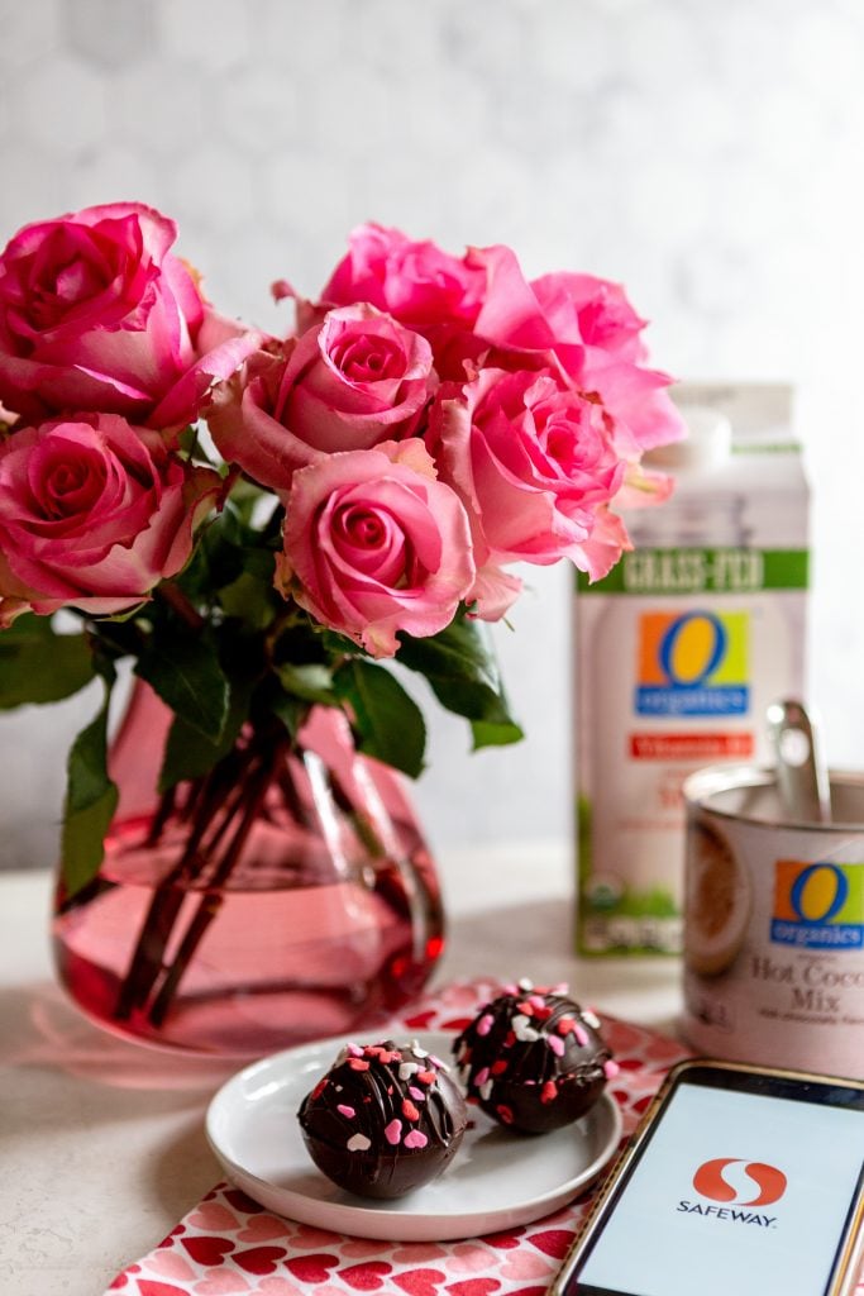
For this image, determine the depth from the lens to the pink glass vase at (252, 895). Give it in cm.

Roughly 85 cm.

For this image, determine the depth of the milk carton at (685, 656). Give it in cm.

Roughly 95 cm.

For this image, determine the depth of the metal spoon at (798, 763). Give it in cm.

Roughly 90 cm.

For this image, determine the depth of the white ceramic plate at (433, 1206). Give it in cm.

Roughly 75 cm.

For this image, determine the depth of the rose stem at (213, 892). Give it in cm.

Roughly 85 cm.

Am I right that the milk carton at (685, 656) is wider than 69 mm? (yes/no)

Yes.

